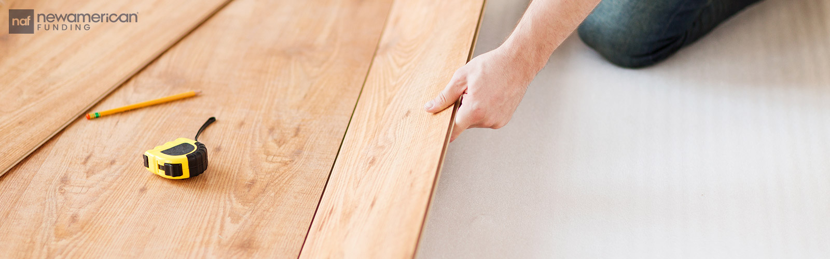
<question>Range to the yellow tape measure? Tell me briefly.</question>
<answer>That's 32.6 in.</answer>
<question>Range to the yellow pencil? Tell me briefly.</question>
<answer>That's 37.8 in.</answer>
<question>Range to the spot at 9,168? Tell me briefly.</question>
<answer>That's 33.2 in.</answer>
